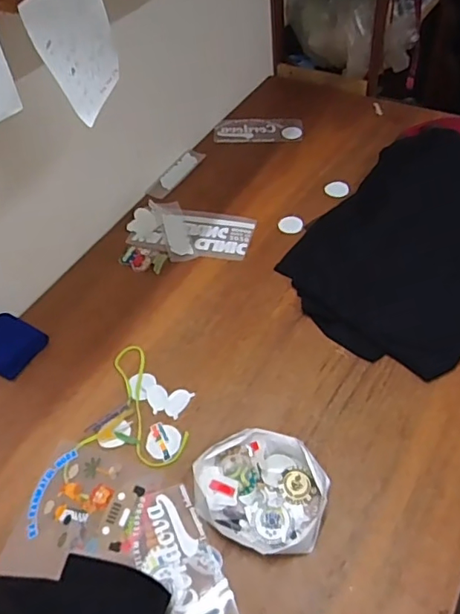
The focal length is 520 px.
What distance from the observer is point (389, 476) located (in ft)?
2.699

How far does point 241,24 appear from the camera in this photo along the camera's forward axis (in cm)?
141.8

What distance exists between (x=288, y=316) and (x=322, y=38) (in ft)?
3.032

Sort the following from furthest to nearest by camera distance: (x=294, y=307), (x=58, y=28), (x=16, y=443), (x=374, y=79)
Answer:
(x=374, y=79), (x=294, y=307), (x=16, y=443), (x=58, y=28)

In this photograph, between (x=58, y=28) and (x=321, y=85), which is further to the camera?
(x=321, y=85)

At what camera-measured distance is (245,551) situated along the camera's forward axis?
0.761m

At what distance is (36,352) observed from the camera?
101.1cm

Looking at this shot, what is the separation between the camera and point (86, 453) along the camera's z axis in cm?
87.9

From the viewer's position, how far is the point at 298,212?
122.6 centimetres

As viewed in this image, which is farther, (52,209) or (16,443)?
(52,209)

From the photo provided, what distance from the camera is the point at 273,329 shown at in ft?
3.310

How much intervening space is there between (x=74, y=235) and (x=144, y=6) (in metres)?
0.522

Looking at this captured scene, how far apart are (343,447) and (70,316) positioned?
59.3 cm

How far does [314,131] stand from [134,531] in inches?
43.00

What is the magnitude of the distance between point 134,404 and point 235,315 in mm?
264

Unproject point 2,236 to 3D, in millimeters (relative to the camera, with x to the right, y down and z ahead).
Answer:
(-437, -136, 993)

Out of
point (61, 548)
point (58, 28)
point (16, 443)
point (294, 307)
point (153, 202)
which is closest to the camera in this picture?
point (58, 28)

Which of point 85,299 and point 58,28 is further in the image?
point 85,299

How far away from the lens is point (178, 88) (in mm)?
1302

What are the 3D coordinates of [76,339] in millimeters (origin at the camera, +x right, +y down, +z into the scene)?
(-303, 63, 1028)

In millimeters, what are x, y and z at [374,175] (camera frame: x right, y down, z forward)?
(330, -303, 1178)

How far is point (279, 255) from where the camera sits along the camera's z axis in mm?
1115

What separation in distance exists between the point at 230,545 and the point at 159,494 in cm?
13.6
